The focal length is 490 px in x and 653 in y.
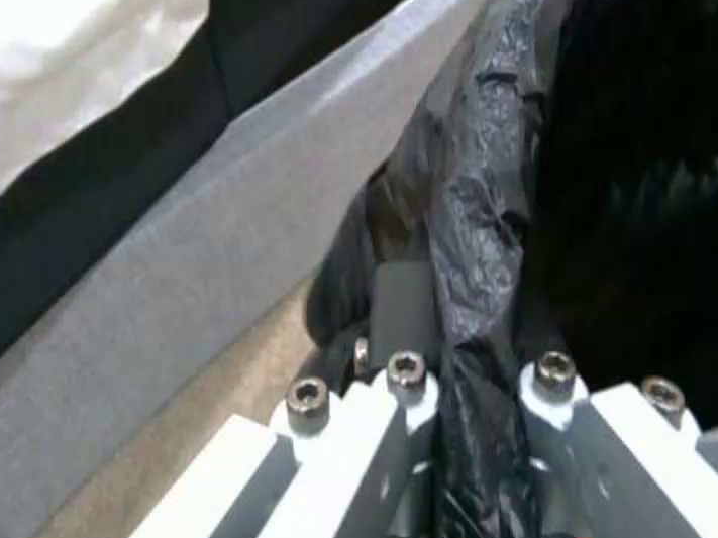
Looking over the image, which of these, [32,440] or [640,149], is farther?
[32,440]

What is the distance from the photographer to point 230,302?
56.3cm

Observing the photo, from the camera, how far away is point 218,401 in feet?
1.83

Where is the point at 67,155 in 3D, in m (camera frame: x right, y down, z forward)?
(-0.207, -0.061, 0.367)

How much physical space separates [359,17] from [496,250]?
0.53 m

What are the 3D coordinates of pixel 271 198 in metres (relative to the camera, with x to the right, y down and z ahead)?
(-0.093, -0.058, 0.544)

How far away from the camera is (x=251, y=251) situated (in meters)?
0.56

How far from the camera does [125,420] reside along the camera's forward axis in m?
0.52

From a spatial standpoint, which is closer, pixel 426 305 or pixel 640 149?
pixel 426 305

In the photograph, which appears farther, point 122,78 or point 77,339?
point 77,339

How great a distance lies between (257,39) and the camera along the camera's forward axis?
0.49 m

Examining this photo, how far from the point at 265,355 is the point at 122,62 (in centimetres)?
30.9

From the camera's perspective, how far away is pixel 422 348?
0.10 m

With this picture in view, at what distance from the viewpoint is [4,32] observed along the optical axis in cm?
26.9

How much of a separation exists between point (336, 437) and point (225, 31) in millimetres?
437

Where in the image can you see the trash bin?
(485, 195)

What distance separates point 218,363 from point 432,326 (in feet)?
1.69

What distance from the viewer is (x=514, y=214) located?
0.358ft
